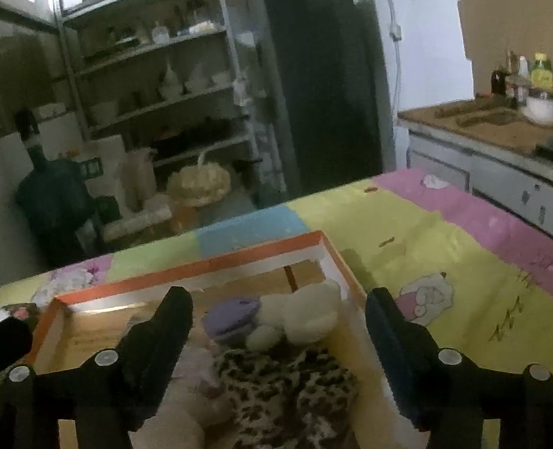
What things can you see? Open box, soft toys, patterned dark item, tablecloth, shelves, bottles, counter
Give me the range from the camera to point (483, 29). [millimetres] 1002 millimetres
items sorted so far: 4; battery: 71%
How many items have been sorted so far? So far, 4 items have been sorted.
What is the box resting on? It is resting on a table with a colourful patterned cover.
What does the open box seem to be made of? It seems to be made of cardboard.
Next: the spot seen at (283, 405) or the tablecloth seen at (499, 279), which is closer to the camera? the spot seen at (283, 405)
